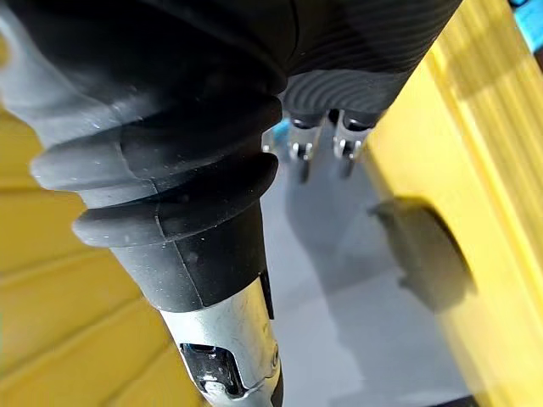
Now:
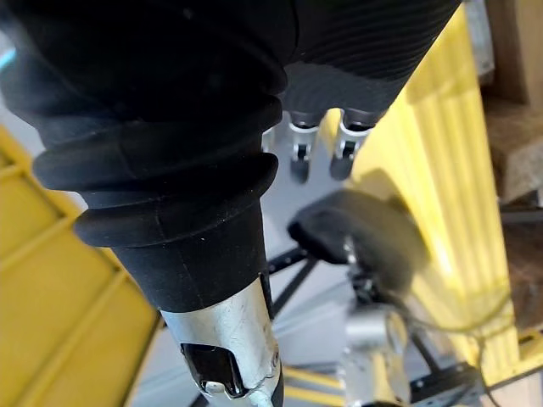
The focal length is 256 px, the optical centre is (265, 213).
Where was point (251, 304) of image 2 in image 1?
on the gripper
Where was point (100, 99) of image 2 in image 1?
on the gripper
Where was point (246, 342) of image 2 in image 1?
moved
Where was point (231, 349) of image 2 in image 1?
moved
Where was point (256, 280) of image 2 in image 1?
on the gripper
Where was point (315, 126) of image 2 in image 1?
on the gripper
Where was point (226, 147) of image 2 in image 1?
on the gripper
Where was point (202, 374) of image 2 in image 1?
on the gripper
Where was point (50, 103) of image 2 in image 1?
on the gripper
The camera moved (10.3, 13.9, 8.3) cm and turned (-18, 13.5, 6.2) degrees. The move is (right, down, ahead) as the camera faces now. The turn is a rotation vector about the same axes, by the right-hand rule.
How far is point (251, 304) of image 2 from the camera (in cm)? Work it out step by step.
In image 1: it moves with the camera, so can't triangulate
Estimated depth ≈ 9.1 cm
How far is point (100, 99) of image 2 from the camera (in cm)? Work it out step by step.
In image 1: it moves with the camera, so can't triangulate
Estimated depth ≈ 4.6 cm
